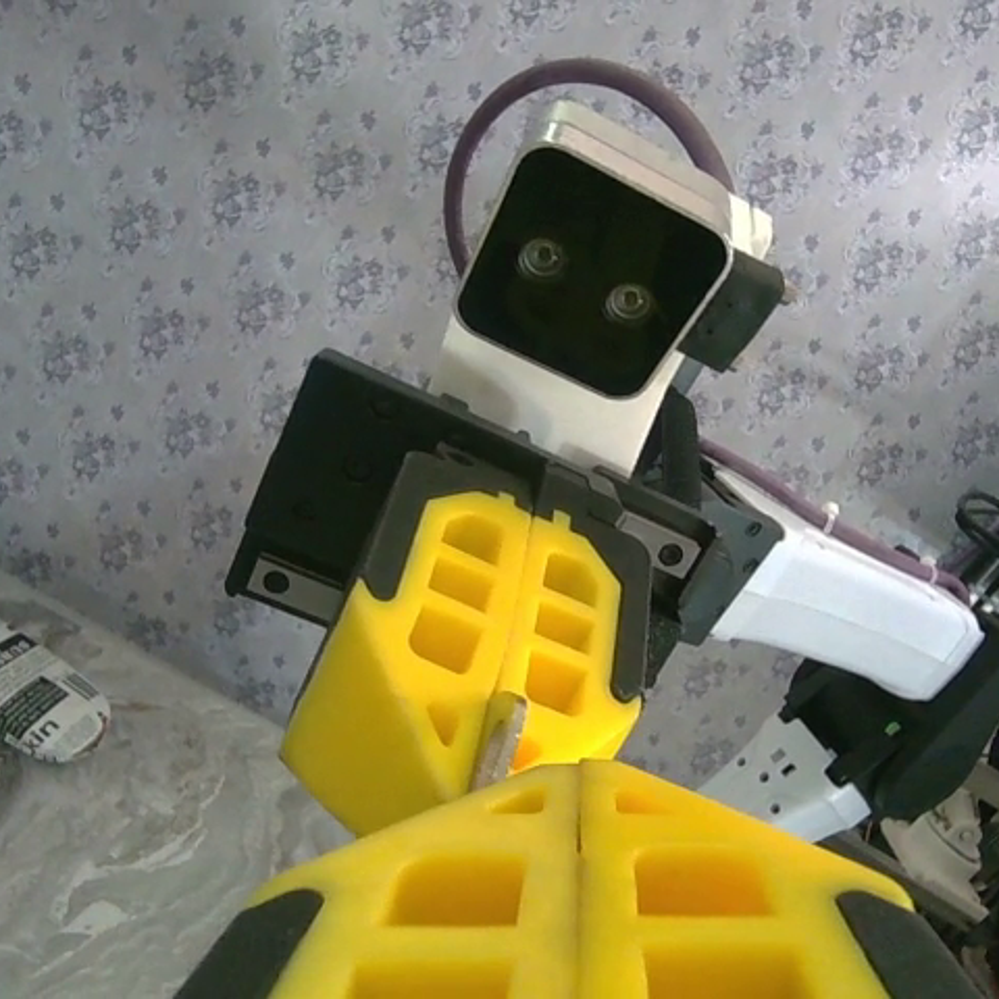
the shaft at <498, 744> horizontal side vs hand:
Left
